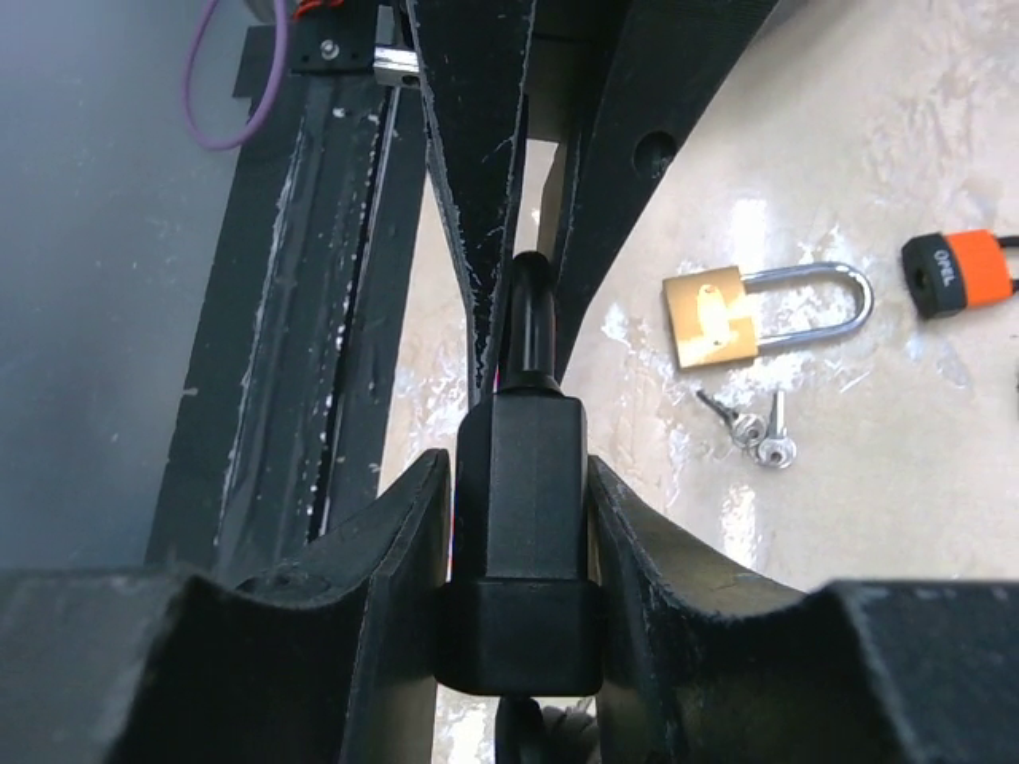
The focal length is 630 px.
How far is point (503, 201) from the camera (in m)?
0.125
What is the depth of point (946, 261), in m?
0.334
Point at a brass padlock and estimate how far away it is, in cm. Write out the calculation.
Position in the image: (709, 306)
Edges: (672, 325), (871, 288)
Apparent size = √((871 - 672)² + (325 - 288)²) = 202 px
True size ≈ 11.5 cm
Distance = focal length · true size / apparent size = 630 · 11.5 / 202 = 35.9 cm
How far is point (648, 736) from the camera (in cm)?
7.7
